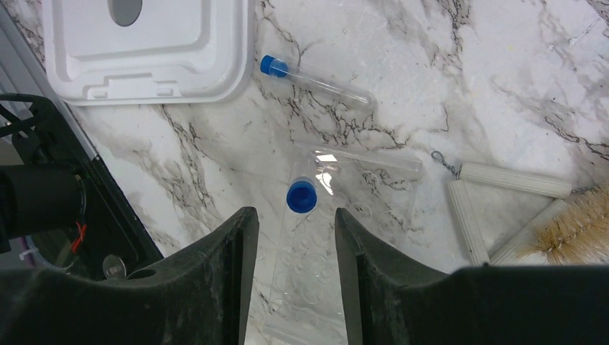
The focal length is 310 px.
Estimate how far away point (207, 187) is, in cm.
25.7
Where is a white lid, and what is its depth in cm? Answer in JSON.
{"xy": [171, 59], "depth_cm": 24.2}
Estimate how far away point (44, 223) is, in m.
0.267
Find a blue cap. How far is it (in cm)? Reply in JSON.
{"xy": [278, 71], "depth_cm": 21.7}
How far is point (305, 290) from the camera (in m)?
0.235
